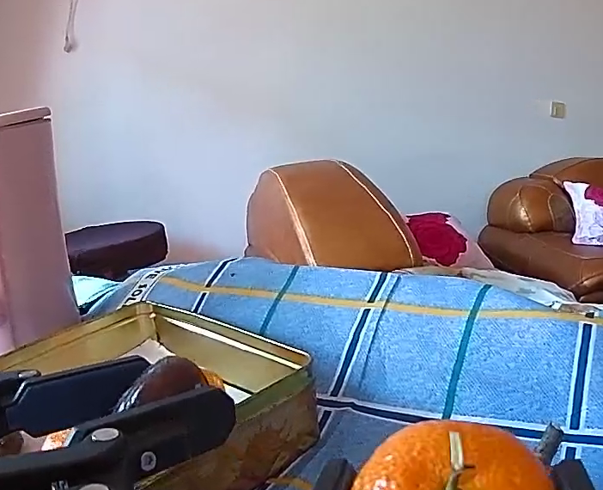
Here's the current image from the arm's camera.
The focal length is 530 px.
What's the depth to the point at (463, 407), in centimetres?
29.3 centimetres
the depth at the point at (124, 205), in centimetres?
250.0 centimetres
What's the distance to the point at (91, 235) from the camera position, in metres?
2.229 metres
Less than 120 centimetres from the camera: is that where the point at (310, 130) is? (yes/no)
no
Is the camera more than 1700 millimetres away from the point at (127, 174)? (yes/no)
yes
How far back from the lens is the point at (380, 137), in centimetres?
255.6 centimetres
